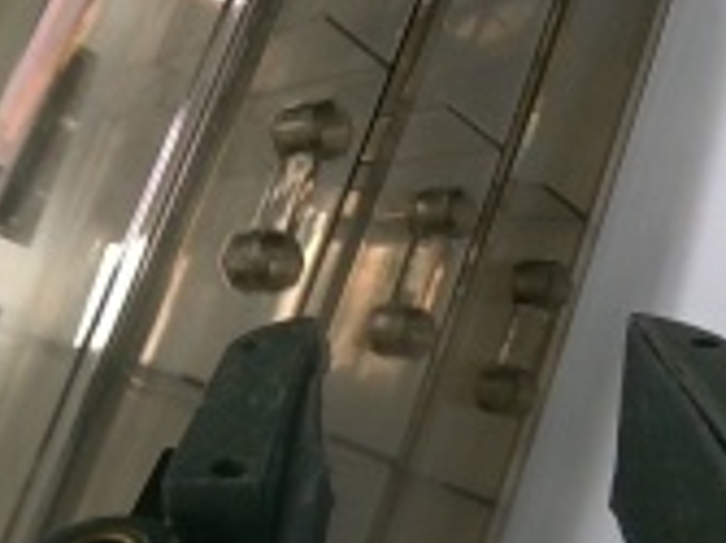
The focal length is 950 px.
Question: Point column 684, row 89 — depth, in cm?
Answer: 22.7 centimetres

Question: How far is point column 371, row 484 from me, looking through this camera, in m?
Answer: 0.191 metres

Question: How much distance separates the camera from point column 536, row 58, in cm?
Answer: 21.4 centimetres

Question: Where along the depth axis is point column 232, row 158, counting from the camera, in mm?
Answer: 171 millimetres

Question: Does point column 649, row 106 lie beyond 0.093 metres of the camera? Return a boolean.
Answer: true

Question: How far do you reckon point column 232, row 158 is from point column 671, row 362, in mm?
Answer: 100 millimetres

